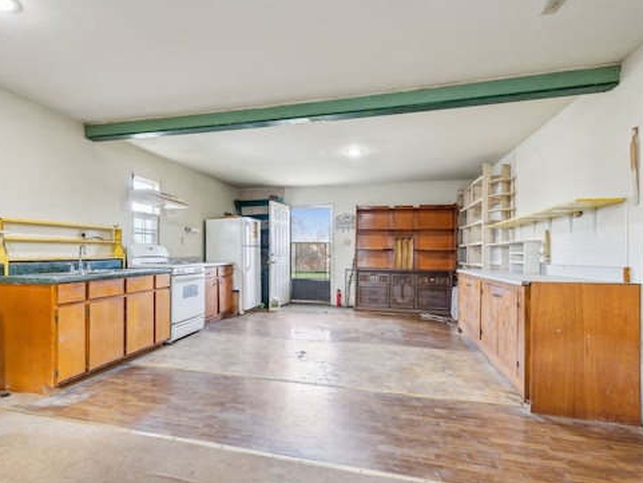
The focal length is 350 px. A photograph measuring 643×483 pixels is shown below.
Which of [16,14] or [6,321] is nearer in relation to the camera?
[16,14]

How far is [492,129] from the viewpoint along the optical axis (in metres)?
4.41

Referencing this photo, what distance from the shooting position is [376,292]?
7337 millimetres

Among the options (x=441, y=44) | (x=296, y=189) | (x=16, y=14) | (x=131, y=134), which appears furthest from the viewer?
(x=296, y=189)

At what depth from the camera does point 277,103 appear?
3.49 meters

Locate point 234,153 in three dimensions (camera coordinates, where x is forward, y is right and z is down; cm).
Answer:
(517, -133, -131)

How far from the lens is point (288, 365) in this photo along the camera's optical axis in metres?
3.64

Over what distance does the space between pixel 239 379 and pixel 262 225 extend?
4.95 m

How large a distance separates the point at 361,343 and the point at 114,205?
366 cm

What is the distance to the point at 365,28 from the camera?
7.77 feet

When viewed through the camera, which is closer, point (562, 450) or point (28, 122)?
point (562, 450)

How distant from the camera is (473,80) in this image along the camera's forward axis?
315cm

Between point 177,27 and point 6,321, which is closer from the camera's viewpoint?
point 177,27

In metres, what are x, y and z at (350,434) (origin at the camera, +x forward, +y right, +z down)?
(2.33, 0.18, 1.28)

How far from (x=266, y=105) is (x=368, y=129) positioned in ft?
4.37

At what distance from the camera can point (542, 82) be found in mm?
3074

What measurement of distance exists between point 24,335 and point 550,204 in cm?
519

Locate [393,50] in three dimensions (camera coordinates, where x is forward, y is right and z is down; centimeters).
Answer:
(264, 50, -137)

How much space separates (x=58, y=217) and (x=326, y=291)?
565cm

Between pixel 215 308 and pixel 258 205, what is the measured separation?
9.78ft

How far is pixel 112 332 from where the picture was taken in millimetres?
3285

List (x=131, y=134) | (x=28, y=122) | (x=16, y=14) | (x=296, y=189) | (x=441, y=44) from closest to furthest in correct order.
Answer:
(x=16, y=14)
(x=441, y=44)
(x=28, y=122)
(x=131, y=134)
(x=296, y=189)

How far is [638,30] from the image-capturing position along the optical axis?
2547 millimetres
